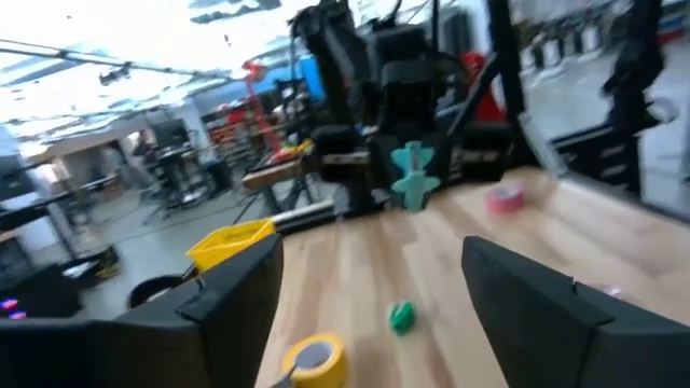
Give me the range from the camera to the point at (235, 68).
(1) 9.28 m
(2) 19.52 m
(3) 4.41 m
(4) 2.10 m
(3) 4.41 m
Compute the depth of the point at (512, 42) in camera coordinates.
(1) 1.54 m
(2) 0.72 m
(2) 0.72 m
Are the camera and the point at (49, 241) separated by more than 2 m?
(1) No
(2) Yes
(2) Yes
